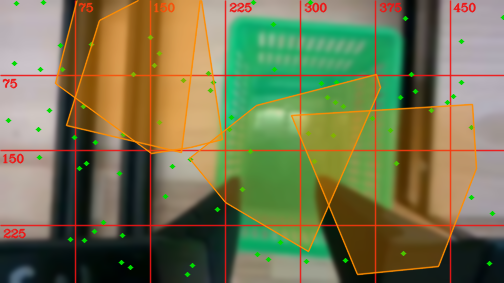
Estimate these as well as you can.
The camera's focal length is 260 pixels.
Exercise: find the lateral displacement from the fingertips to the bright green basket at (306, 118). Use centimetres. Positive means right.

3.5

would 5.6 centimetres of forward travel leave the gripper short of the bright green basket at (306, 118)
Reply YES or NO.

YES

